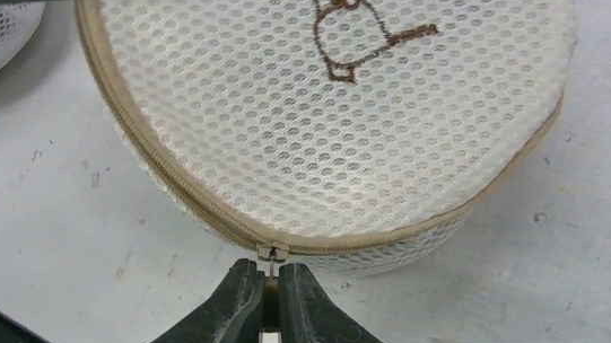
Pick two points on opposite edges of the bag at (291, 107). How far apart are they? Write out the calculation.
Physical size ≈ 14.2 cm
Edges: (110, 107), (558, 107)
Size in pixels = 558 - 110 = 448 px
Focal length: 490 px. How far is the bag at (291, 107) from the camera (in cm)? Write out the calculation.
Depth = focal length * physical size / size in pixels = 490 * 14.2 / 448 = 15.5 cm
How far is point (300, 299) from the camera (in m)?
0.107
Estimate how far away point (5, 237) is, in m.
0.352
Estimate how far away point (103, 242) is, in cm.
32.5
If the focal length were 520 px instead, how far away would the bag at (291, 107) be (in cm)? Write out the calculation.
Depth = focal length * physical size / size in pixels = 520 * 14.2 / 448 = 16.5 cm
